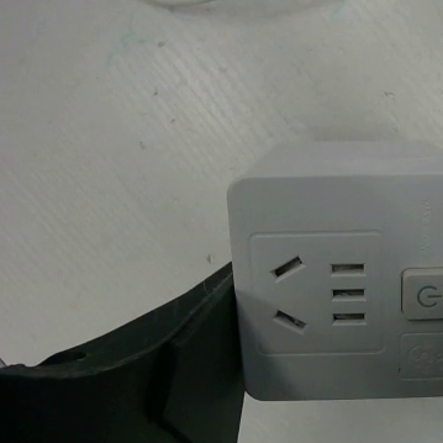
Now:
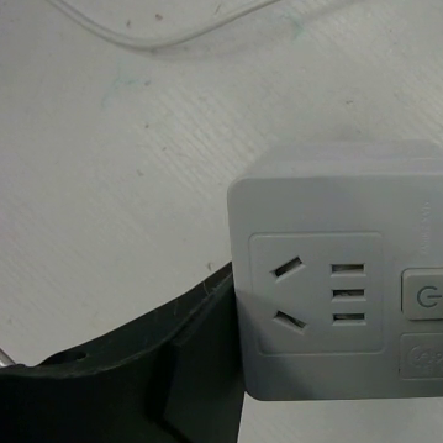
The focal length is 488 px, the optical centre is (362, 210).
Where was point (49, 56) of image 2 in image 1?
out of view
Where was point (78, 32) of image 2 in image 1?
out of view
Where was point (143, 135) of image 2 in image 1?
[151, 102]
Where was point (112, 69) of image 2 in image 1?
[123, 24]
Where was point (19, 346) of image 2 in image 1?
out of view
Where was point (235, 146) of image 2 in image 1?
[253, 128]
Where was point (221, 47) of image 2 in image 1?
[250, 13]
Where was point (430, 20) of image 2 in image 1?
out of view
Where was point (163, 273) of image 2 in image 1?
[157, 259]
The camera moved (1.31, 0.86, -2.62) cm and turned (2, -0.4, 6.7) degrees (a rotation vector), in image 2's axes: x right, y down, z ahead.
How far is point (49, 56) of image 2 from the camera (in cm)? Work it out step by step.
Same point in image 1: out of view, so can't triangulate
Estimated depth ≈ 23.7 cm
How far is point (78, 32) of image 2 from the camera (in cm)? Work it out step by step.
Same point in image 1: out of view, so can't triangulate
Estimated depth ≈ 23.5 cm
